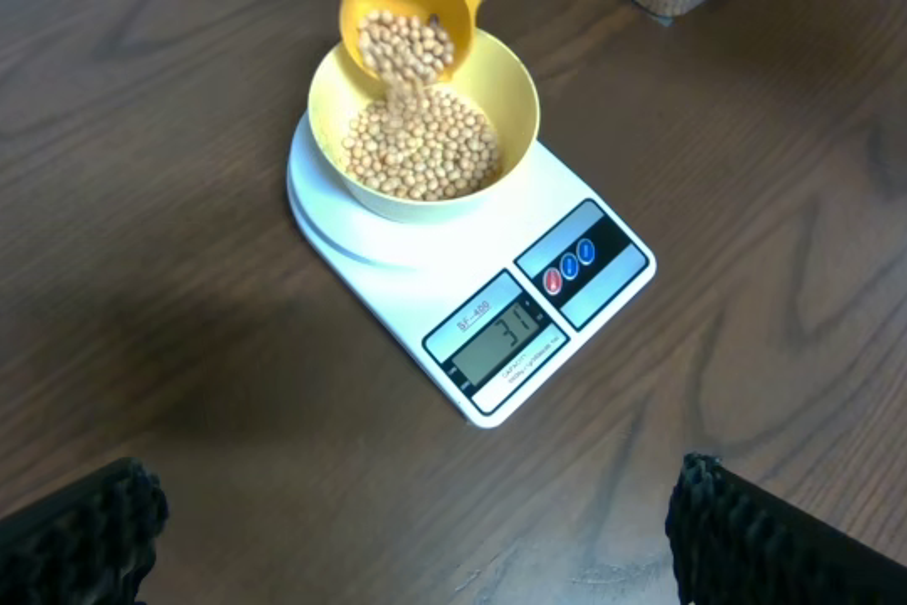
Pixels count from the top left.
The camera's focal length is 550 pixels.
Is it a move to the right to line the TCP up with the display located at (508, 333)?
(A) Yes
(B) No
(A)
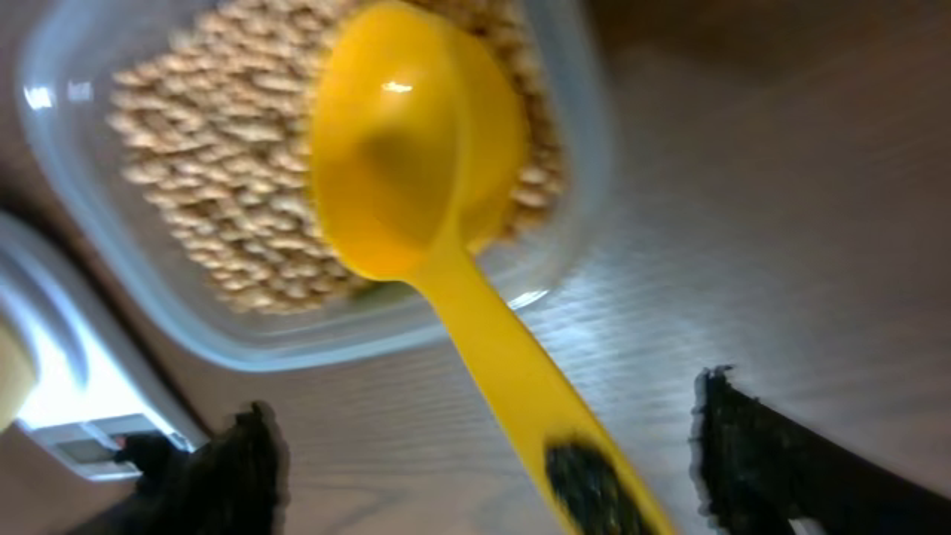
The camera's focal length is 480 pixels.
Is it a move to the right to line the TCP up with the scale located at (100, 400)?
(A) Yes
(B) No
(B)
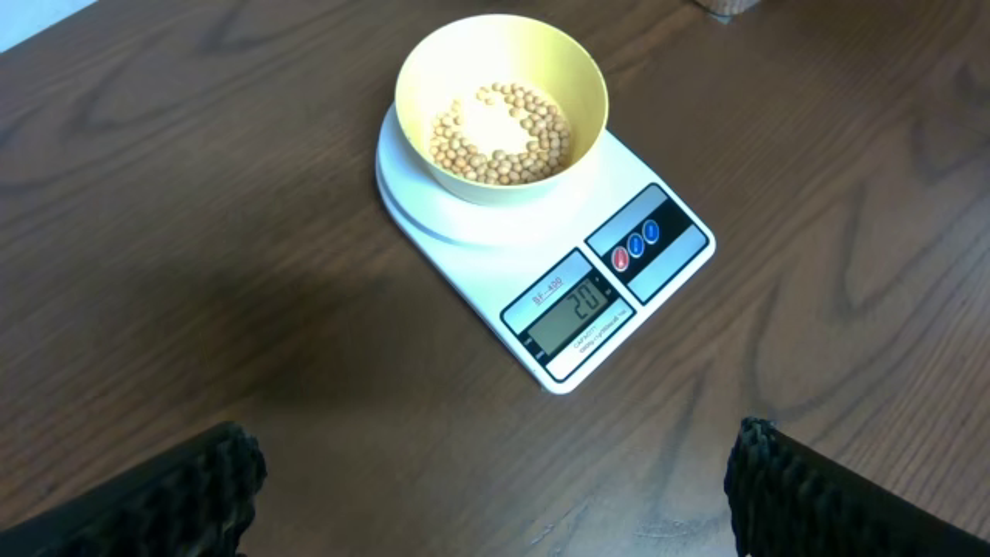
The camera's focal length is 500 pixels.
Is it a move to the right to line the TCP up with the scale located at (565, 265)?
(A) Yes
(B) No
(A)
